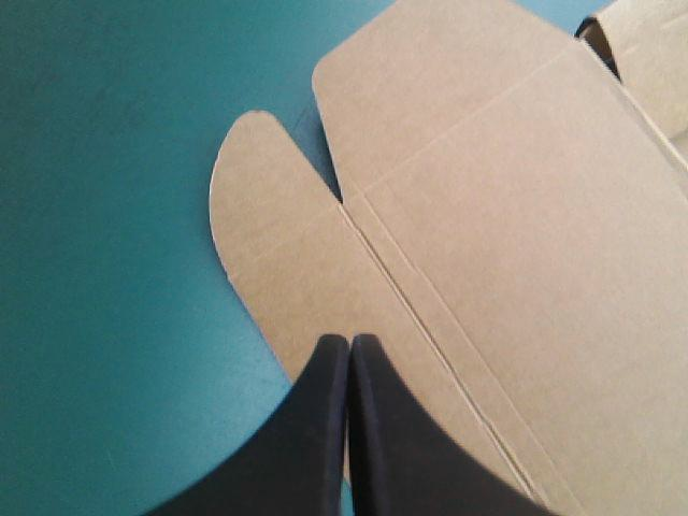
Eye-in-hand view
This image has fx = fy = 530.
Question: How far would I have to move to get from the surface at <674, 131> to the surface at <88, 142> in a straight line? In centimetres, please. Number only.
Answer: 42.1

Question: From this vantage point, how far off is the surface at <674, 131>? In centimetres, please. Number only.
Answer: 36.2

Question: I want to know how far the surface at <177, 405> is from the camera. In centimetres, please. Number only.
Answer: 36.5

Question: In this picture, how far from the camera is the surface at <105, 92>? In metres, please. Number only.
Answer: 0.420

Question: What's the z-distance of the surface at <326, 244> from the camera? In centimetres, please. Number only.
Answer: 37.4

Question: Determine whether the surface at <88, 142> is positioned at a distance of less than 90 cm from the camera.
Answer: Yes.

